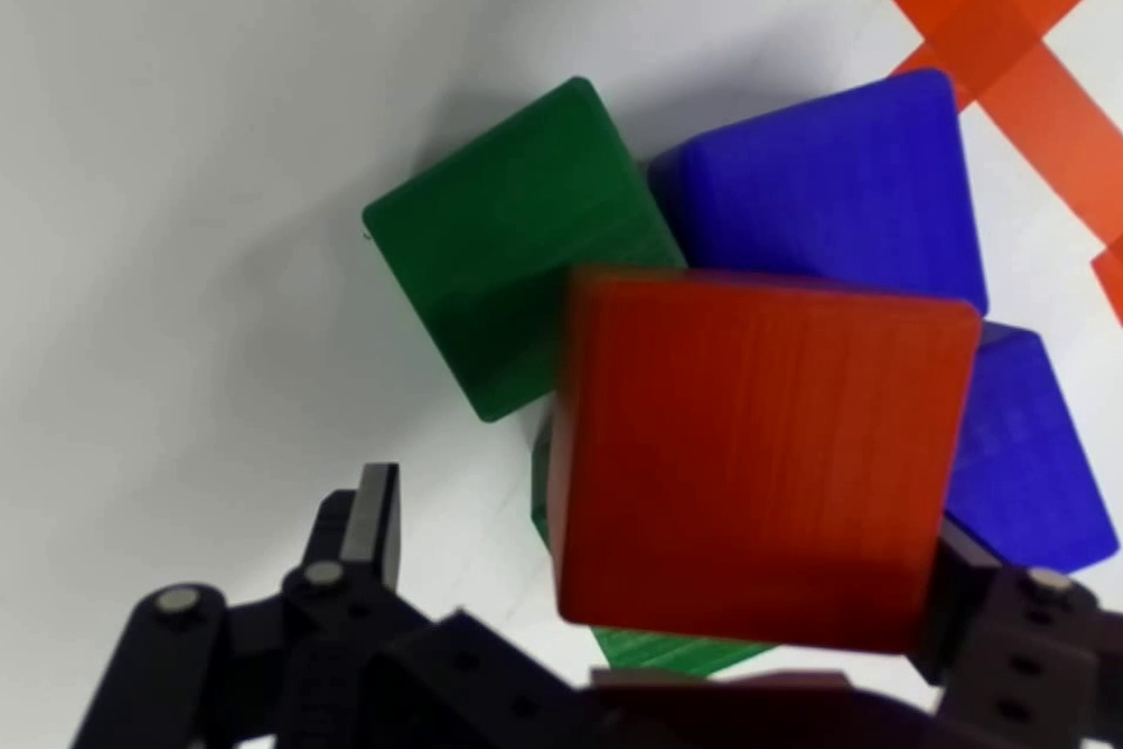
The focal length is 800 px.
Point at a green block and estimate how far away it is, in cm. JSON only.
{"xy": [534, 205], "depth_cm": 15.0}
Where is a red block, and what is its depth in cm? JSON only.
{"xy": [763, 392], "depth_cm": 10.5}
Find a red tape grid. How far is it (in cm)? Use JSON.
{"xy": [980, 18], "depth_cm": 18.2}
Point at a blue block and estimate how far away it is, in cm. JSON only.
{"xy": [814, 190], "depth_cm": 14.6}
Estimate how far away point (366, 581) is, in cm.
11.4
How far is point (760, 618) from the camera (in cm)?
11.2
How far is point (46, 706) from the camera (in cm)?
24.4
